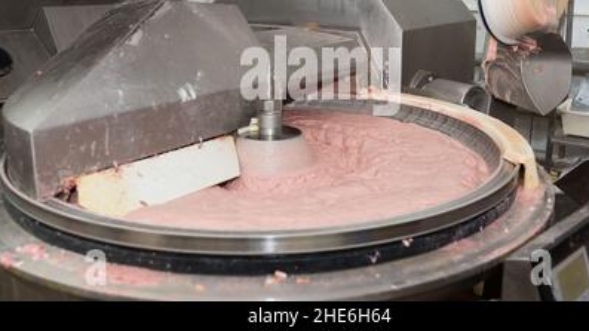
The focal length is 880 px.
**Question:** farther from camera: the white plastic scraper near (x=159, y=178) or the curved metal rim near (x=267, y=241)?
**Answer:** the white plastic scraper

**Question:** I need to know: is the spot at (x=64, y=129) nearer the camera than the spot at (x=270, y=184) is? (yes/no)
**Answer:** yes

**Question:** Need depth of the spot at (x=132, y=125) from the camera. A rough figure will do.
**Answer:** 6 ft

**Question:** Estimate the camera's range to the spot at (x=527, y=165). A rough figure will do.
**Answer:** 7 ft

